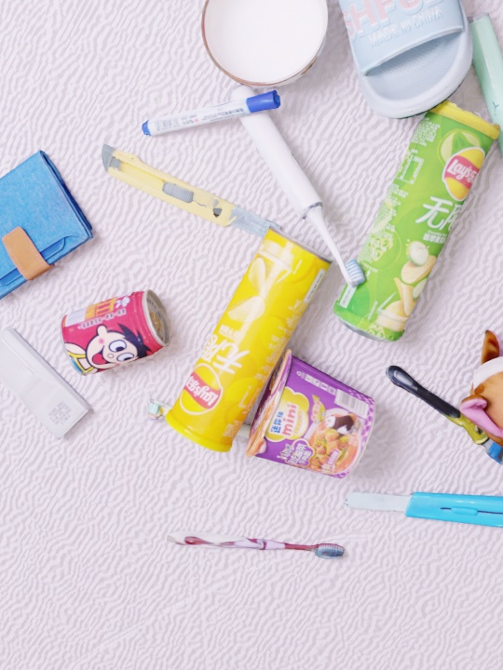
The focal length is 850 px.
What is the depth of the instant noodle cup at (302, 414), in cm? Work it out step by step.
Edges: (294, 356), (248, 456)
Real size across the view ≈ 10.6 cm
Size in pixels = sqrt((294 - 248)^2 + (456 - 356)^2) = 110 px
Depth = focal length * real size / size in pixels = 850 * 10.6 / 110 = 81.9 cm
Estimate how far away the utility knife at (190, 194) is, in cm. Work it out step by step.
Edges: (101, 155), (264, 234)
Real size across the view ≈ 17.9 cm
Size in pixels = sqrt((264 - 101)^2 + (234 - 155)^2) = 181 px
Depth = focal length * real size / size in pixels = 850 * 17.9 / 181 = 84.1 cm
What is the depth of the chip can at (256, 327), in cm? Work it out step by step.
Edges: (301, 244), (193, 441)
Real size across the view ≈ 21.5 cm
Size in pixels = sqrt((301 - 193)^2 + (441 - 244)^2) = 225 px
Depth = focal length * real size / size in pixels = 850 * 21.5 / 225 = 81.2 cm
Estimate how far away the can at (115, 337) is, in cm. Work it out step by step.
Edges: (64, 347), (166, 316)
Real size across the view ≈ 10.6 cm
Size in pixels = sqrt((166 - 64)^2 + (347 - 316)^2) = 107 px
Depth = focal length * real size / size in pixels = 850 * 10.6 / 107 = 84.2 cm
